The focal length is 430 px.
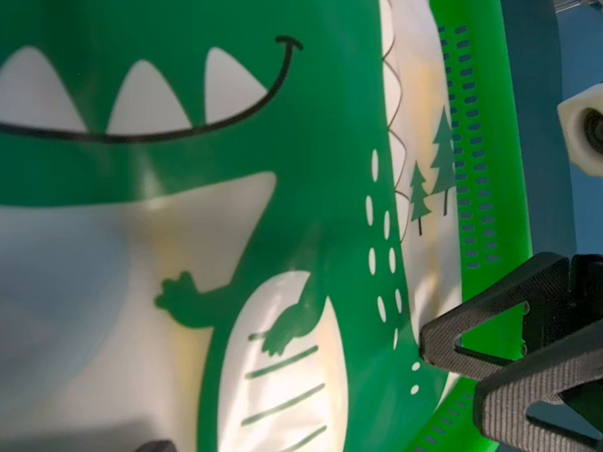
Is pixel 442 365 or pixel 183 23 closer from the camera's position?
pixel 183 23

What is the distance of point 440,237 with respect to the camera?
187mm

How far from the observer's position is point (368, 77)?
14.2 cm

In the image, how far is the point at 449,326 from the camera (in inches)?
7.00

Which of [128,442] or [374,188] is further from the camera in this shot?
[374,188]

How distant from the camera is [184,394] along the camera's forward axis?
112 millimetres

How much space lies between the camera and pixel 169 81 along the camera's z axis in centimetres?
10.1

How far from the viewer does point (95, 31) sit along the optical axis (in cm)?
9.1

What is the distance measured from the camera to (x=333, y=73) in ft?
0.427

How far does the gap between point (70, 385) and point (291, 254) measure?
5.6cm

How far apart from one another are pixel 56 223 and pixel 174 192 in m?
0.022

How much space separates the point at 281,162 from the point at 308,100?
2.0 cm

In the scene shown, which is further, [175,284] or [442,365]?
[442,365]

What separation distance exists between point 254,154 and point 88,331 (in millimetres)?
51

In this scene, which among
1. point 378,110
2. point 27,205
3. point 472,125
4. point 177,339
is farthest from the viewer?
point 472,125

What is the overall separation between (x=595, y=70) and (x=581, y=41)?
5.0 centimetres

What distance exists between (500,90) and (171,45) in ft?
0.577

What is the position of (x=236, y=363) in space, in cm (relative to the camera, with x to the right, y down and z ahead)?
(-1.5, 3.3, 12.0)

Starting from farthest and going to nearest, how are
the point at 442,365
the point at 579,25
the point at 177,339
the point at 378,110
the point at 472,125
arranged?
the point at 579,25
the point at 472,125
the point at 442,365
the point at 378,110
the point at 177,339

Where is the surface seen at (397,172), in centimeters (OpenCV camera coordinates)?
(3.7, -1.9, 15.9)

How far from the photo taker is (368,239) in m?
0.151

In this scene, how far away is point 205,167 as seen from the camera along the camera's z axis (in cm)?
10.9

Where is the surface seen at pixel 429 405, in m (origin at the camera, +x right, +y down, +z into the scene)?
(0.060, 0.076, 0.196)
